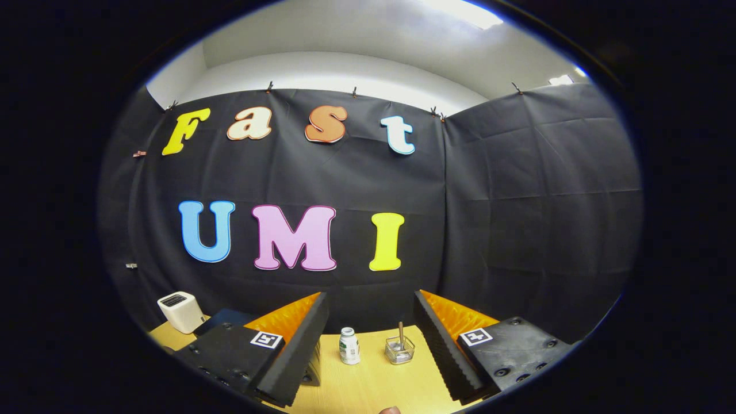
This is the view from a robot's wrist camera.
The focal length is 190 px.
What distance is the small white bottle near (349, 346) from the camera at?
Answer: 43.2 cm
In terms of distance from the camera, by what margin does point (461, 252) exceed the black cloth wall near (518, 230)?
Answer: 25.6 cm
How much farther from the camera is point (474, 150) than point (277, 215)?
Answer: 21.6 cm
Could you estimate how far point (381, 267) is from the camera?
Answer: 87.7 cm
